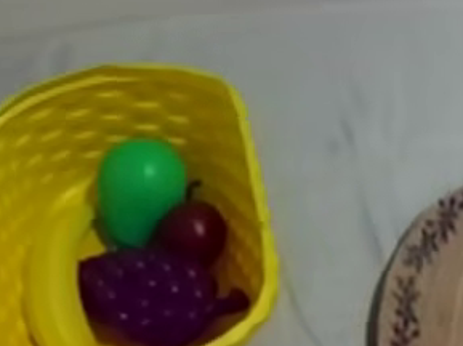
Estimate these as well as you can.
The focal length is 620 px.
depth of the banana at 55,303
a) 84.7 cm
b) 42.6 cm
b) 42.6 cm
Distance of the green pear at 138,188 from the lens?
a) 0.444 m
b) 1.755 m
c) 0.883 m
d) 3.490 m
a) 0.444 m
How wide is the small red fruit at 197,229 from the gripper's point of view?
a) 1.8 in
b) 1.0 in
a) 1.8 in
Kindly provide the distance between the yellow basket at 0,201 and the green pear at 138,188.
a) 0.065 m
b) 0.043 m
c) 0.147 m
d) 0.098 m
d) 0.098 m
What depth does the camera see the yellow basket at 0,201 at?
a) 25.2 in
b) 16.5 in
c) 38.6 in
b) 16.5 in
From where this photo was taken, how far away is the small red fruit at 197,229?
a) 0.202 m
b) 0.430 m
b) 0.430 m
